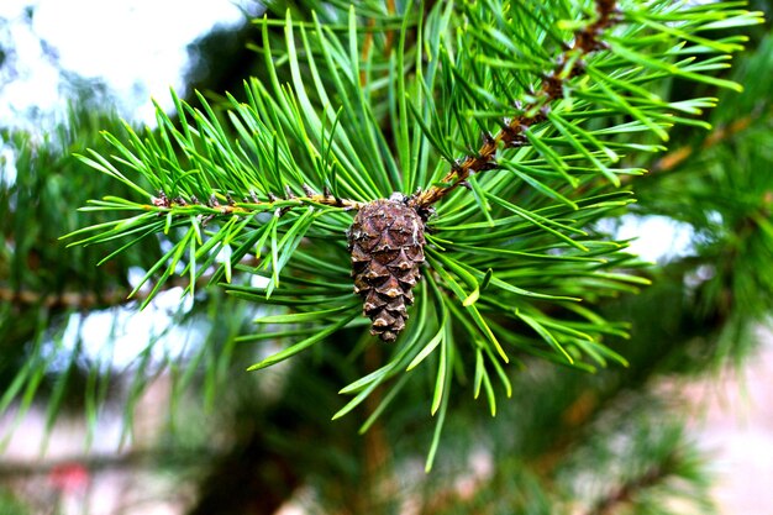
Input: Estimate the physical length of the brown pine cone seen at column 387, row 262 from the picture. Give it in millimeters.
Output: 40 millimeters.
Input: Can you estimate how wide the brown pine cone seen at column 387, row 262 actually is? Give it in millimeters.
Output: 20 millimeters.
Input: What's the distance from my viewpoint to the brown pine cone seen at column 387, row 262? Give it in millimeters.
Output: 329 millimeters.
